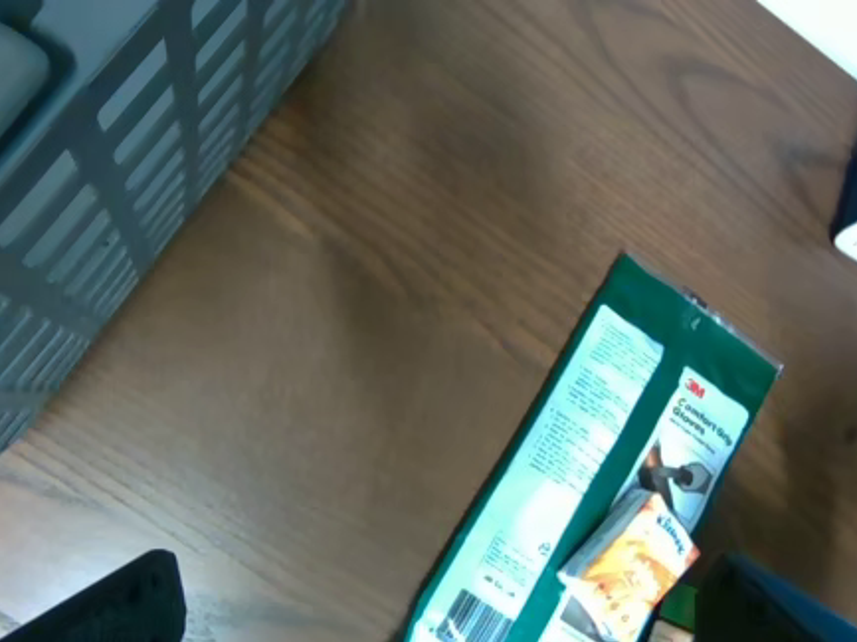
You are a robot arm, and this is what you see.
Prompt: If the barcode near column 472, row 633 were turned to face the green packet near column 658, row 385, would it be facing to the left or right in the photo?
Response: right

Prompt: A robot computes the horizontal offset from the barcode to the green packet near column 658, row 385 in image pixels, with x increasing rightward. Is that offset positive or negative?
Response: positive

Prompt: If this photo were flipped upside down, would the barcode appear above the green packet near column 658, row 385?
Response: yes

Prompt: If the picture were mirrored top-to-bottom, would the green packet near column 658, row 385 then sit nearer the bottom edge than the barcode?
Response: yes

